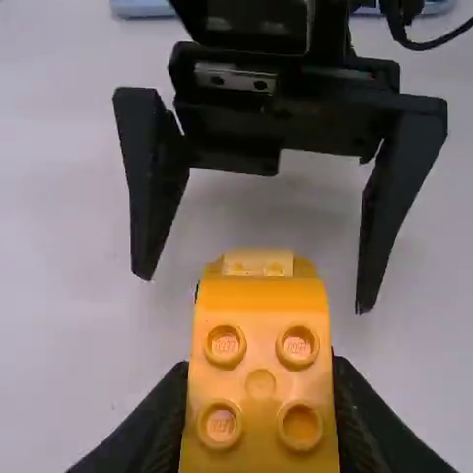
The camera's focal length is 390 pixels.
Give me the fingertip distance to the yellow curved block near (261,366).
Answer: 0.9 centimeters.
